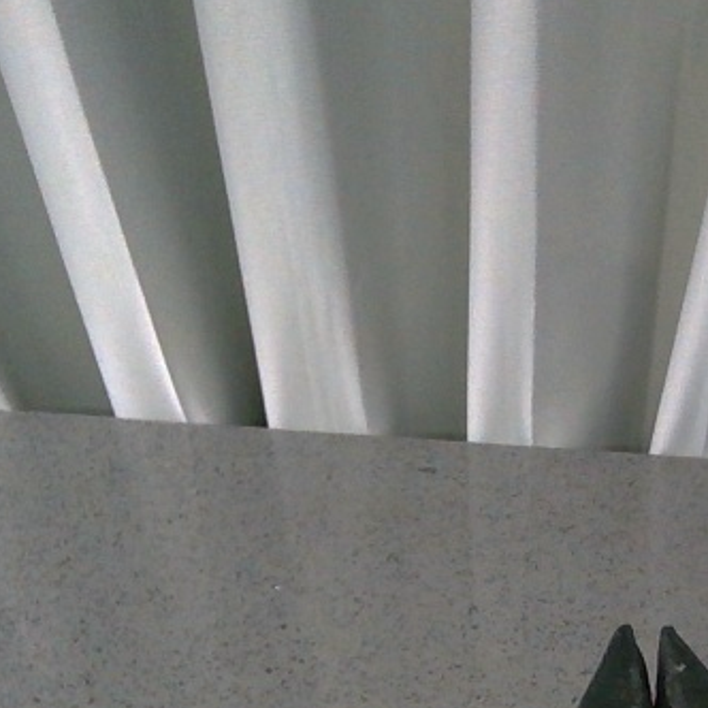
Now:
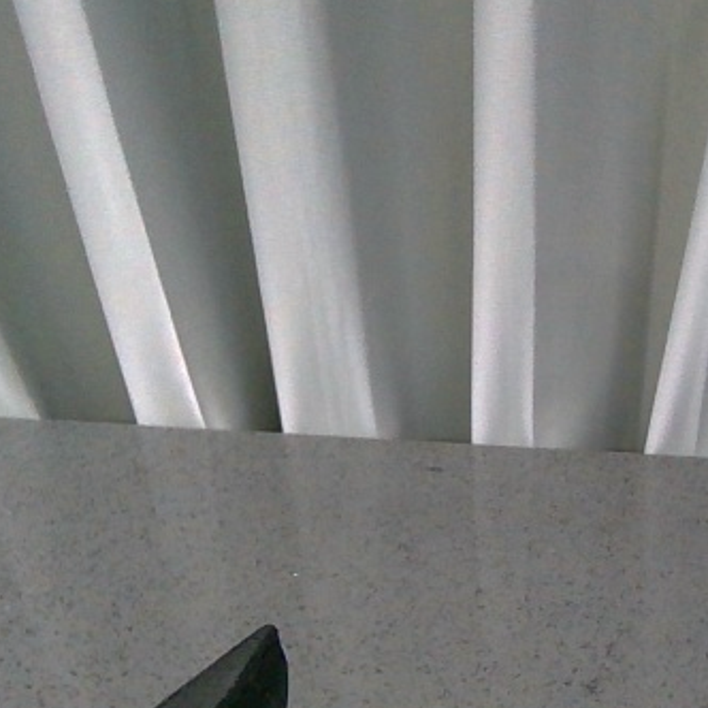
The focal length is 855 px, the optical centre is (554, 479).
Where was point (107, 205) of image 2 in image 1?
[76, 187]
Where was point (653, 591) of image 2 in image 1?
[658, 610]
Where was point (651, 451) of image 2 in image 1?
[657, 451]
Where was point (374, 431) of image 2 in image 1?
[364, 427]
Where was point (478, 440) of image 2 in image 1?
[474, 438]
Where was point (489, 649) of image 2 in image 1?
[482, 675]
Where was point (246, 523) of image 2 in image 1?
[226, 530]
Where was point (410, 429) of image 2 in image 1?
[402, 426]
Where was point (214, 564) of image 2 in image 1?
[191, 575]
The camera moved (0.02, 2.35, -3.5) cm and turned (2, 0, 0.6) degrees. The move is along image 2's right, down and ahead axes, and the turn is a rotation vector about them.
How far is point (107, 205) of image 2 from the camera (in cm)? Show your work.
In image 1: (76, 187)
Lens distortion: small
Without the rotation = (76, 187) rotated by (-2, 0, -0.6) degrees = (78, 225)
Parallax in x = 78 - 107 = -29 px
Pixels from centre = 78 - 554 = -476 px
Depth = (focal length * move right - pixels from centre * move ahead) / parallax = (855 * 0.02 - (-476) * (-3.5)) / (-29) = (17.1 - 1666) / (-29) = -1648.9 / (-29) = 56.9 cm
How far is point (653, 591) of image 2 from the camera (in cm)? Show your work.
In image 1: (658, 610)
Lens distortion: small
Without the rotation = (658, 610) rotated by (-2, 0, -0.6) degrees = (660, 640)
Parallax in y = 640 - 591 = 49 px
Pixels from centre = 640 - 479 = 161 px
Depth = (focal length * move down - pixels from centre * move ahead) / parallax = (855 * 2.35 - 161 * (-3.5)) / 49 = (2009.25 - (-563.5)) / 49 = 2572.75 / 49 = 52.5 cm
